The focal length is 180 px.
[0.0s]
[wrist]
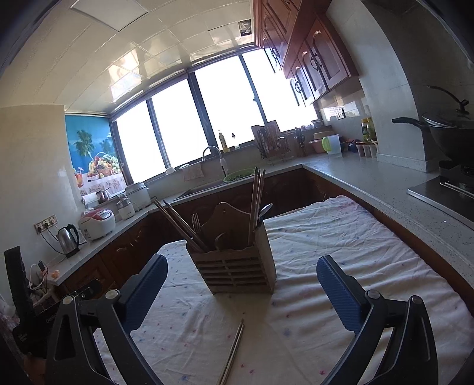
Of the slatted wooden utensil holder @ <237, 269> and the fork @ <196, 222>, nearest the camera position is the slatted wooden utensil holder.
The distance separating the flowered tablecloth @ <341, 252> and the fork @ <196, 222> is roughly 13 in.
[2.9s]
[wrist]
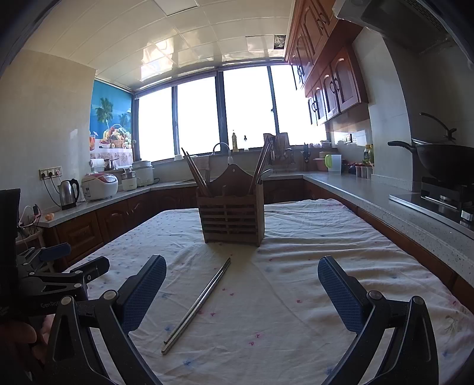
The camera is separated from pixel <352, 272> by 10 in.
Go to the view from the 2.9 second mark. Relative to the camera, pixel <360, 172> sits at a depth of 40 in.
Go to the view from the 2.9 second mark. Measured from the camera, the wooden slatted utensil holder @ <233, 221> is 16 in away.
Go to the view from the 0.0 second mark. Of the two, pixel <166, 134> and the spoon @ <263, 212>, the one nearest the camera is the spoon @ <263, 212>.
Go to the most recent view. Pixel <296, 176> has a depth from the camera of 57 in.
